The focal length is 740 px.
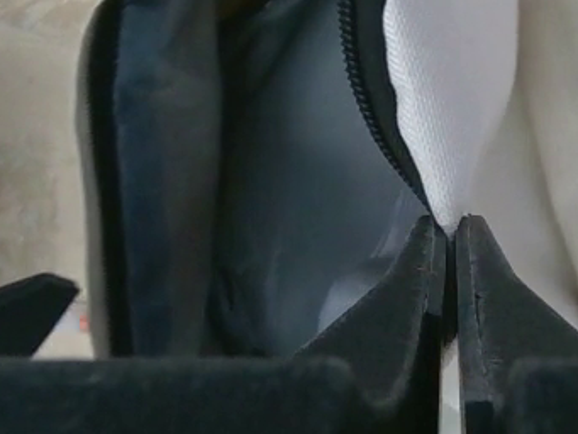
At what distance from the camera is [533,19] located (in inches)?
9.47

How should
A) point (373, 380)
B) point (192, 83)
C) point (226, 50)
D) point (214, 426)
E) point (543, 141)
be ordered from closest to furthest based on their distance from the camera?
point (214, 426), point (373, 380), point (543, 141), point (192, 83), point (226, 50)

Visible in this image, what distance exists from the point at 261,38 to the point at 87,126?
9.6cm

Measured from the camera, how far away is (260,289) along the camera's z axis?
337 millimetres

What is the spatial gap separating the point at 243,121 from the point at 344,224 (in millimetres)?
64

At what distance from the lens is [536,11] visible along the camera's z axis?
0.240 metres

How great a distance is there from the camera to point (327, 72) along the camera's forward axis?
310 millimetres

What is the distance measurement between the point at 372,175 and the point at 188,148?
0.075 m

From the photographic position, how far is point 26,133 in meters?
0.401

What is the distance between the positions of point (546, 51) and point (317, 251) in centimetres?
13.4

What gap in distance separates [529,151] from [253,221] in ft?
0.436

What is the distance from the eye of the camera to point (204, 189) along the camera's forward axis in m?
0.302

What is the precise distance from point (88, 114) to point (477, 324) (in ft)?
0.631

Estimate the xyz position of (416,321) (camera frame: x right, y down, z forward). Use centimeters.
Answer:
(1.6, 1.3, 9.1)

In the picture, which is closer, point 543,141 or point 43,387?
point 43,387

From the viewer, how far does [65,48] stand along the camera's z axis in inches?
15.02

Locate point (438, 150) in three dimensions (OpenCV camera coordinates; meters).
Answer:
(0.027, -0.012, 0.130)

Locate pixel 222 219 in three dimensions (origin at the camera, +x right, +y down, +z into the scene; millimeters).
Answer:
(-27, 1, 340)

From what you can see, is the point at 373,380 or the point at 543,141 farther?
the point at 543,141

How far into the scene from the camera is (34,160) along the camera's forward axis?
0.402m

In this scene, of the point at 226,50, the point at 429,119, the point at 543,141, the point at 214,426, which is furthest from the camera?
the point at 226,50

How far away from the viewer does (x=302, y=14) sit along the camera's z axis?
31.1 cm

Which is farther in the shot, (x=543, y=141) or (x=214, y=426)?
(x=543, y=141)
